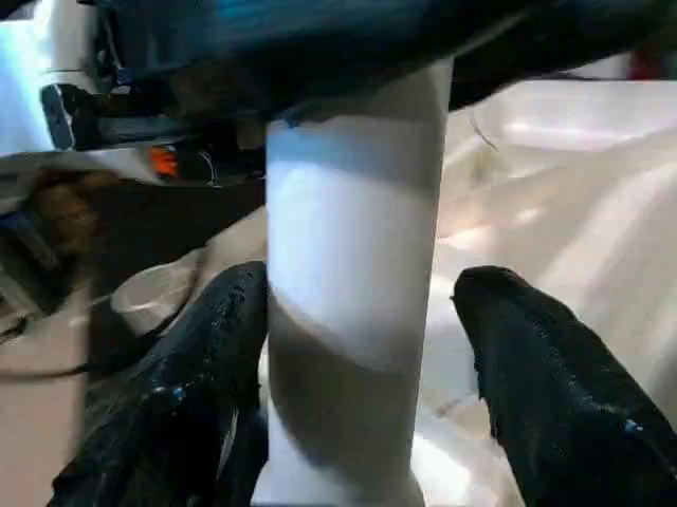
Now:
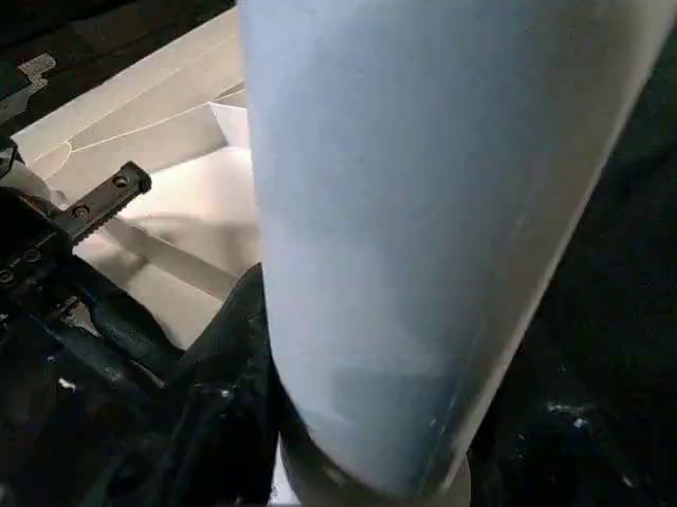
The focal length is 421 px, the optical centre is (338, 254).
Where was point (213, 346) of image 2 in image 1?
on the gripper
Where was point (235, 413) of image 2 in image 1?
on the gripper
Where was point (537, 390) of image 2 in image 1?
on the gripper
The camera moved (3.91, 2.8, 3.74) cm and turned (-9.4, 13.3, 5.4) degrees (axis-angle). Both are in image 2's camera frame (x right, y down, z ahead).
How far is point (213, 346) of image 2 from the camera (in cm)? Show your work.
Match in image 1: it moves with the camera, so can't triangulate
Estimated depth ≈ 7.0 cm
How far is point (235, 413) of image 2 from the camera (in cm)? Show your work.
Match in image 1: it moves with the camera, so can't triangulate
Estimated depth ≈ 6.3 cm
